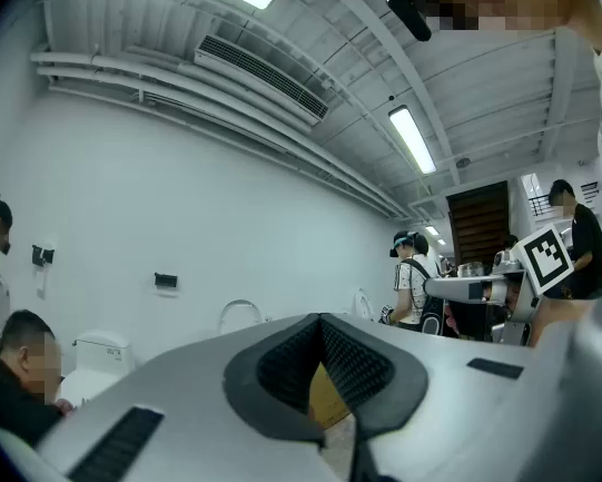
**Quick one: depth of pixel 382,246? I need it in meters. Answer in JSON.**
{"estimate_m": 3.08}

**Pixel 378,263 — depth? I need it in meters. Answer in JSON.**
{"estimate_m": 2.93}

**Determine whether pixel 428,146 is positioned at a distance of less than 3.1 m from the camera. Answer in JSON.**
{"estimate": true}

